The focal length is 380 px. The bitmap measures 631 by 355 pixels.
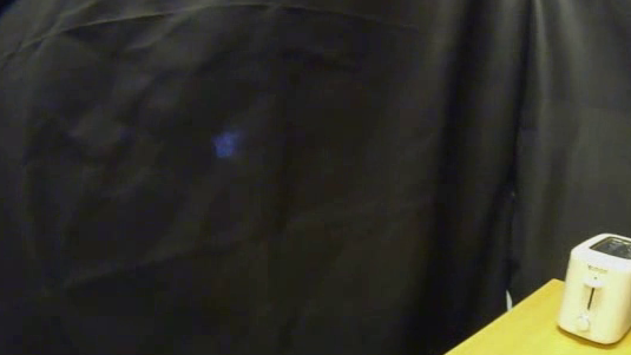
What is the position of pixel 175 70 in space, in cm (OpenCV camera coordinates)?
(-22.0, -18.9, 51.7)

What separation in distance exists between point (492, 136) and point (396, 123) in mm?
266

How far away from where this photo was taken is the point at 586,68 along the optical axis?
67.7cm

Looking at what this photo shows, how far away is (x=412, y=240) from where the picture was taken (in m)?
0.699

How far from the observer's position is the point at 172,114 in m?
0.519

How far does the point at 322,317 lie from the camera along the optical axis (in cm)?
61.7

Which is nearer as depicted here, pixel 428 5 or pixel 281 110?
pixel 281 110

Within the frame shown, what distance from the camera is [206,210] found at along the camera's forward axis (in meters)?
0.540

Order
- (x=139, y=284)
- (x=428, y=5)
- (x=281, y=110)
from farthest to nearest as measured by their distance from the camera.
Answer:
(x=428, y=5)
(x=281, y=110)
(x=139, y=284)

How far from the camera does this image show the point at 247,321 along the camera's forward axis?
0.557 metres

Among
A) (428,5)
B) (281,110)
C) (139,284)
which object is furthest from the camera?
(428,5)

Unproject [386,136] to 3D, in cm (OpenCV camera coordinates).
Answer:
(12.3, -8.6, 67.8)

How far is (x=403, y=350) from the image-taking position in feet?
2.267

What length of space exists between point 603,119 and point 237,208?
29.43 inches

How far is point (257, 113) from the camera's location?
1.888 ft

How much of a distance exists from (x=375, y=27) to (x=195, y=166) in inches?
16.30

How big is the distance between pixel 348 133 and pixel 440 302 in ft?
1.586

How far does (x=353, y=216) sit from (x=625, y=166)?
1.896 ft

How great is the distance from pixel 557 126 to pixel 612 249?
380mm

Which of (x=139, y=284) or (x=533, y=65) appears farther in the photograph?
(x=533, y=65)

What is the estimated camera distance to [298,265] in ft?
1.973

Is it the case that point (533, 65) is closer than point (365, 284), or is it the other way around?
point (365, 284)

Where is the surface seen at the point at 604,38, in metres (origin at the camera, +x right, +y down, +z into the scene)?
(0.589, -0.426, 0.639)
